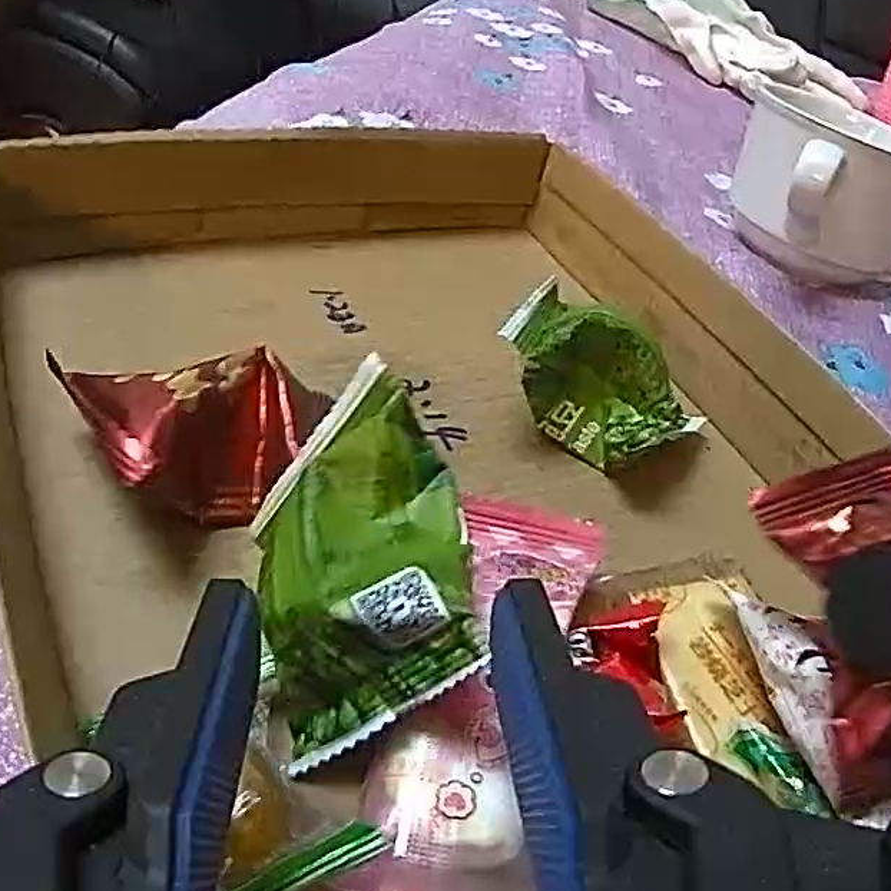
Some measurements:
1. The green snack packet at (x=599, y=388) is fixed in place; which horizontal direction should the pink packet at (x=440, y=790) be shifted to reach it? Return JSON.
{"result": "right"}
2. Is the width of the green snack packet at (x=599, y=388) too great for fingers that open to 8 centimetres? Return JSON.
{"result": false}
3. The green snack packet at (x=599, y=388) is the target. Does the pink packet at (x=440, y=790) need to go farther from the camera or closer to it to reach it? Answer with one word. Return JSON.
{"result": "farther"}
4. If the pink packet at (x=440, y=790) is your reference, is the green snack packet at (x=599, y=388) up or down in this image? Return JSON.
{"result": "up"}
